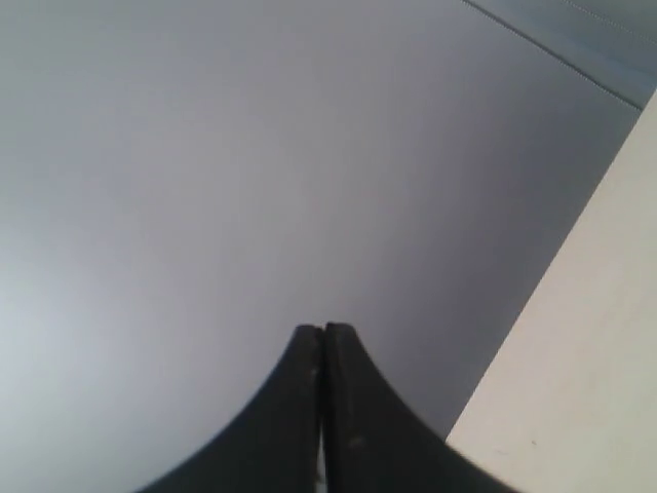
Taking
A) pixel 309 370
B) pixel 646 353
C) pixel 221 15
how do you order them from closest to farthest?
pixel 309 370 → pixel 646 353 → pixel 221 15

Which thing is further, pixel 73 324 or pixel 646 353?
pixel 73 324

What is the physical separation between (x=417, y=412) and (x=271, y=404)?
0.844m

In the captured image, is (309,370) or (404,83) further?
(404,83)

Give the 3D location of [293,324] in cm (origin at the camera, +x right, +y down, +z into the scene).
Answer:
(-5.7, 16.5, 84.8)

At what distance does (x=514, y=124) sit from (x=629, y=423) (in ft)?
1.770

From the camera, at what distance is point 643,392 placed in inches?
15.90

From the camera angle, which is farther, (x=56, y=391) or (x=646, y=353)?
(x=56, y=391)

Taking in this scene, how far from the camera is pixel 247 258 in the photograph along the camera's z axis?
836 mm

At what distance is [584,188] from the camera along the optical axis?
835 mm

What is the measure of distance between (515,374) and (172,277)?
21.16 inches

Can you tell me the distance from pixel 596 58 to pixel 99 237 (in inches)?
33.61

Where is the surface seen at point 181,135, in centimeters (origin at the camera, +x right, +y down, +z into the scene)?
(-23.5, -14.6, 81.6)

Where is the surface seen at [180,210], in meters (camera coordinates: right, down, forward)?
(-0.239, -0.025, 0.825)

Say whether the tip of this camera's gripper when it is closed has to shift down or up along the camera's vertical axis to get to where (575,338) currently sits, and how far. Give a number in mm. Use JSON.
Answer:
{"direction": "down", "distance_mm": 84}

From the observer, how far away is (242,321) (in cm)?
84.4

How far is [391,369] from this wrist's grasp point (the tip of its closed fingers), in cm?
77.3

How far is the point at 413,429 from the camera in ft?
0.247

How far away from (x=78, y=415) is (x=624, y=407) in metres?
0.804

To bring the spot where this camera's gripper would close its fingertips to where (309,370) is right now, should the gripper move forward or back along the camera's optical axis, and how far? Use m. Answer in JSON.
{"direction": "back", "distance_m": 0.027}

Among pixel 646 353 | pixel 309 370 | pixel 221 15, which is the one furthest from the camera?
pixel 221 15

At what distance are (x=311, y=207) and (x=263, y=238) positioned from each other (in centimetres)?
9.5

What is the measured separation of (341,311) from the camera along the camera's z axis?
33.34 inches

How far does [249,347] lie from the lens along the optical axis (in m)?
0.848

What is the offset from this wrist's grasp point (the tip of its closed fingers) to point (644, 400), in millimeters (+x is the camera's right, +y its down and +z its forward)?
(248, 104, 279)

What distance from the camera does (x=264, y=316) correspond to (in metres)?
0.845

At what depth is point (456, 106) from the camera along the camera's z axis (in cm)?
82.6
